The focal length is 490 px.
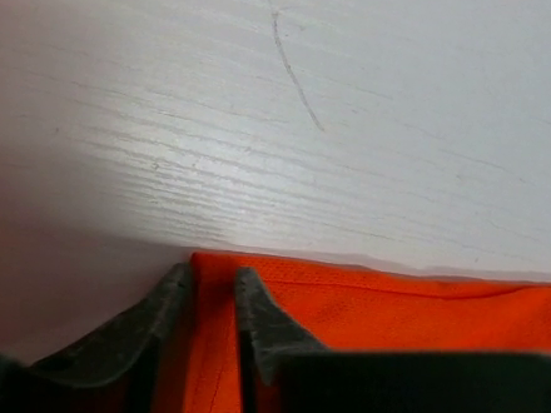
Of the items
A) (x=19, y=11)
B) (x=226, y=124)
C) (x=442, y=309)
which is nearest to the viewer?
(x=19, y=11)

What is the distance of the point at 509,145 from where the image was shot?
7.86 inches

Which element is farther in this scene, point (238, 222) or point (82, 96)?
point (238, 222)

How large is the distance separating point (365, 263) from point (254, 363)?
0.360ft

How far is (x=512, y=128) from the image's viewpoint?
19.9 centimetres

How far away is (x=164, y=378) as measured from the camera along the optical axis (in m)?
0.087

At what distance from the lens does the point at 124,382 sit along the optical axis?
6.1cm

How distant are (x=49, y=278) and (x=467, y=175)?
0.500ft

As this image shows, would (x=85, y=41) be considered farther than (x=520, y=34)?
No

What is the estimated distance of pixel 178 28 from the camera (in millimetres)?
141

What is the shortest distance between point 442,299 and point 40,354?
0.469ft

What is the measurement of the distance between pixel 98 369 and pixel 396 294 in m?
0.132

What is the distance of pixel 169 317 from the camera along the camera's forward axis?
0.099 metres

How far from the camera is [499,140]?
0.197 m

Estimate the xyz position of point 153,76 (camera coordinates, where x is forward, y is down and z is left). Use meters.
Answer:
(0.139, -0.037, 0.035)

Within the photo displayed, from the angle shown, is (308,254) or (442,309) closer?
(308,254)

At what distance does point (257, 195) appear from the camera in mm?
158

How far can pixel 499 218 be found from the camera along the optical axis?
8.00 inches

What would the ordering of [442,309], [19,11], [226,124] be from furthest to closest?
[442,309] → [226,124] → [19,11]

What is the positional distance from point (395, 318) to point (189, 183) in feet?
0.299

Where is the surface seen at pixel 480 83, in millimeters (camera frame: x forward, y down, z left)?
(189, -45, -75)

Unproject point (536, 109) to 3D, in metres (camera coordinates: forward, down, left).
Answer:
(0.203, -0.038, -0.102)

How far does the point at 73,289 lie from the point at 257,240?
0.059 metres
